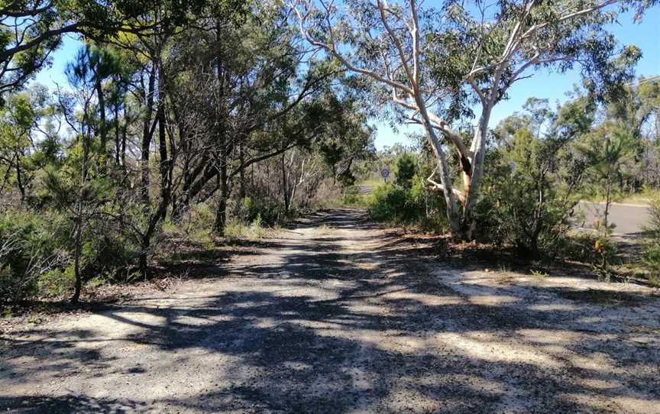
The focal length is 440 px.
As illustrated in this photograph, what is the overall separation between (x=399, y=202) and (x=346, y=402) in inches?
700

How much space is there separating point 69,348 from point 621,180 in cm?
1267

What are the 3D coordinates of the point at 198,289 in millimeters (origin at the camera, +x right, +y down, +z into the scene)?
(-2507, 1562, 8438)

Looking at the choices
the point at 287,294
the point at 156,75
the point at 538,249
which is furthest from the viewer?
the point at 156,75

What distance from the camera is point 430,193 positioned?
17.4m

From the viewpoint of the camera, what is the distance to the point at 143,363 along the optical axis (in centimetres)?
453

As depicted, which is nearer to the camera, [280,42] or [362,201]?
[280,42]

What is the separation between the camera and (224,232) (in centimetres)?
1695

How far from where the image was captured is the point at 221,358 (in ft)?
15.3

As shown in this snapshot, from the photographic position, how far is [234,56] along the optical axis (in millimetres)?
14320

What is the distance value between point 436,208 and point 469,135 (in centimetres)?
334

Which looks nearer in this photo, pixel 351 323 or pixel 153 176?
pixel 351 323

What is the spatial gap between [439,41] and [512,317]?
9613 mm

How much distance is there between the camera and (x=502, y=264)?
9.50m

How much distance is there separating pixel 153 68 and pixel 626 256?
12964 mm

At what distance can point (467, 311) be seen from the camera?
21.0 ft

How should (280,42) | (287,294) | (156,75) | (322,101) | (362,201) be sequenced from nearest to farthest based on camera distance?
1. (287,294)
2. (156,75)
3. (280,42)
4. (322,101)
5. (362,201)

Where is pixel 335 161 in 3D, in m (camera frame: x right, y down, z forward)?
(0.48, -3.84, 37.50)

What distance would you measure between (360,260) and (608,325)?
7.09 m

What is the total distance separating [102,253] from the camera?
8.67 metres

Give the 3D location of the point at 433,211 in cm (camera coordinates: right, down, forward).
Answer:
(410, 20, 1758)

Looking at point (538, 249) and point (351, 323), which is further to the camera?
point (538, 249)

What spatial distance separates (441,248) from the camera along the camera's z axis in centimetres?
1240
